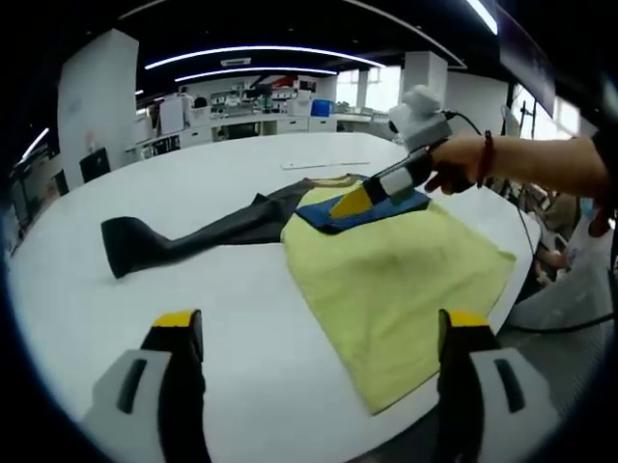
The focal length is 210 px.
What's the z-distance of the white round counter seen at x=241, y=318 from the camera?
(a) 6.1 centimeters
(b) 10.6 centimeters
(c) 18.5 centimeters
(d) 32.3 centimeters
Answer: (c) 18.5 centimeters
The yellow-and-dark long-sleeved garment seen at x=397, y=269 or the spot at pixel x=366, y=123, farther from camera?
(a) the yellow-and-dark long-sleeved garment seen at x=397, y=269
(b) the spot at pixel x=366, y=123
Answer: (b) the spot at pixel x=366, y=123
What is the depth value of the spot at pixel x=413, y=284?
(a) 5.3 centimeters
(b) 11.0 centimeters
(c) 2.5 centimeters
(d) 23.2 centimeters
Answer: (d) 23.2 centimeters
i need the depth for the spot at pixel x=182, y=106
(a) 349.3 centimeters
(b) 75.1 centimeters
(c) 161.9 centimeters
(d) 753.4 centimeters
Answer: (c) 161.9 centimeters
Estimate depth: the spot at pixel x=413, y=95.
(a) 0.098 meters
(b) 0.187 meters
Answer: (b) 0.187 meters
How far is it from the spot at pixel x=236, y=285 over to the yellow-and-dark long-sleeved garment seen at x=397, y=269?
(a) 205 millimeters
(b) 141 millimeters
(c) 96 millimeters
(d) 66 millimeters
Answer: (a) 205 millimeters
